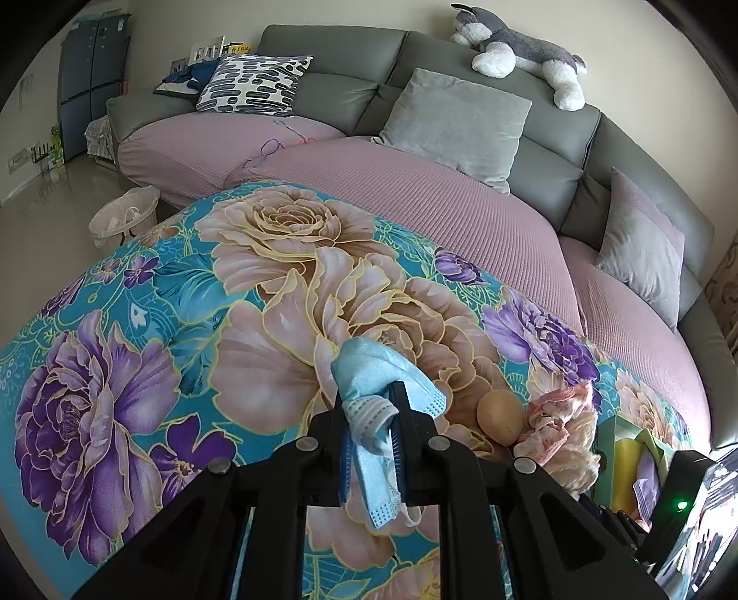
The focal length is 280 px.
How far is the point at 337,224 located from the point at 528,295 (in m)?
0.31

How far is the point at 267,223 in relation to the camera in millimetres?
318

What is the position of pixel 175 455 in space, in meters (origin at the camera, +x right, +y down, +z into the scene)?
(-0.131, 0.094, 0.144)

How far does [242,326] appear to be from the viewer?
22.1 centimetres

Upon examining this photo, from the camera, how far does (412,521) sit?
0.16 meters

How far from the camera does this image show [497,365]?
0.27m

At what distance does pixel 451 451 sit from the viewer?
69 mm

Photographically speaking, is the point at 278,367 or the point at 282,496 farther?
the point at 278,367

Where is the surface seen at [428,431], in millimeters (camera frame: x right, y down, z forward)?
(19, 36, 83)

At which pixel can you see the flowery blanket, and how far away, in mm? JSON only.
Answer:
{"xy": [139, 323], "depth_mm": 194}

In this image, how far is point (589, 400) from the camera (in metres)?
0.18

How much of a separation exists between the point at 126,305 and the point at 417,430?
0.901 feet

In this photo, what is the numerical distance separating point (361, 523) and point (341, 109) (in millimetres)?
1138

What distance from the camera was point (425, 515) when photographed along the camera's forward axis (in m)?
0.16

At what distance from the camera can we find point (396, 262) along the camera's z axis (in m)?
0.33

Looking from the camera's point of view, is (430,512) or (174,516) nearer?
(174,516)

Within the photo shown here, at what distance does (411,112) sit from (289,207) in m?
0.58

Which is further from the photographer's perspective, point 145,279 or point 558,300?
point 558,300
